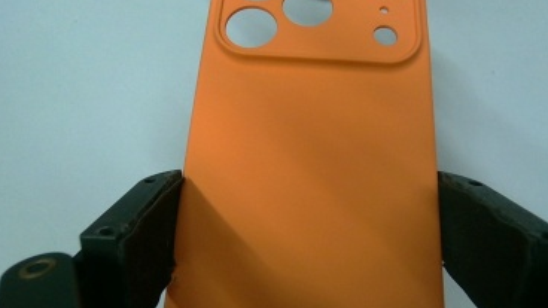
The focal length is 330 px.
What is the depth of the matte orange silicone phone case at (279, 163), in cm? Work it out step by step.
Actual size ≈ 6.4 cm
Endpoints: (186, 163), (435, 163)
Apparent size = 435 - 186 = 249 px
Depth = focal length · actual size / apparent size = 330 · 6.4 / 249 = 8.5 cm
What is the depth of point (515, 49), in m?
0.158
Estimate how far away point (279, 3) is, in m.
0.095
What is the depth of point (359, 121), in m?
0.085
